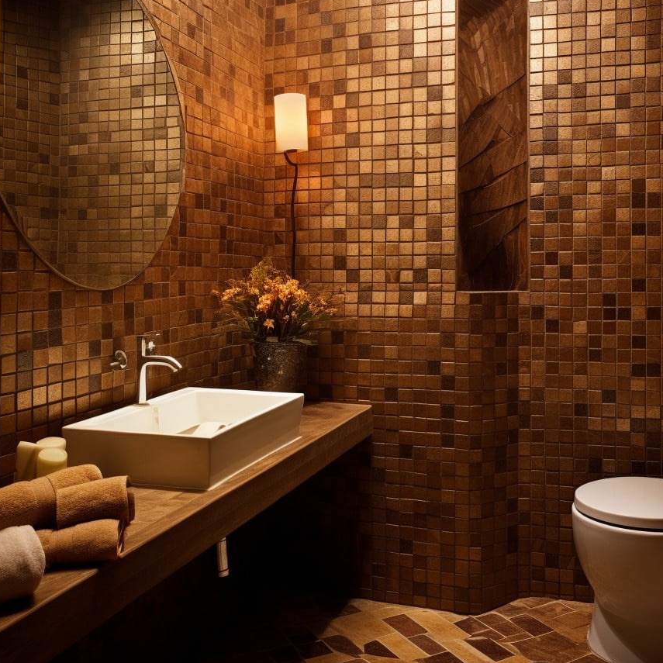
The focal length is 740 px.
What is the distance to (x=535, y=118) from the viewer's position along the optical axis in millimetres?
2744

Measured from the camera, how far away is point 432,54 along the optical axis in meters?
2.68

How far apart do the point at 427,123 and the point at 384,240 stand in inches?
17.9

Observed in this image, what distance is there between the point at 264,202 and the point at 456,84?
0.87 meters

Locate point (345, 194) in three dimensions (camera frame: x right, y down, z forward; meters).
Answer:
(0.05, -0.53, 2.84)

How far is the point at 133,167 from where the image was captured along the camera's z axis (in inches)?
84.5

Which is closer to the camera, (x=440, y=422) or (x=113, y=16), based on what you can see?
(x=113, y=16)

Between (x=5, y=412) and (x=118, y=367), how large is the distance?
44 centimetres

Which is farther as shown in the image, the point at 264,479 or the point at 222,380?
the point at 222,380

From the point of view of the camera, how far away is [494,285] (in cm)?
286

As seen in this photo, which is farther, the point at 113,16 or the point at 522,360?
the point at 522,360

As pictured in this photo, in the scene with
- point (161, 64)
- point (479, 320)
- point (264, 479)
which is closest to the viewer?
point (264, 479)

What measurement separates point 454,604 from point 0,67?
2256 millimetres

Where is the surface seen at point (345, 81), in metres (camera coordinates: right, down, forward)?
(0.05, -0.96, 2.82)

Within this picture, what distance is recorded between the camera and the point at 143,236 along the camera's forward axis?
2187 millimetres

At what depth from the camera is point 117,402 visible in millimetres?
2130

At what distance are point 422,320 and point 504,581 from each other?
103 cm

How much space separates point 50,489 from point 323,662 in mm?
1335

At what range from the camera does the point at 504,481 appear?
2771 millimetres

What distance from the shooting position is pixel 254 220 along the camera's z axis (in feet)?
9.50

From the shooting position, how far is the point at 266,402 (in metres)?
2.24

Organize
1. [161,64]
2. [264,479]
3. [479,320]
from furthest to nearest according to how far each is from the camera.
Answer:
[479,320] > [161,64] > [264,479]

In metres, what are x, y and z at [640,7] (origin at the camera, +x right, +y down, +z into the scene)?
(1.11, -1.16, 2.63)
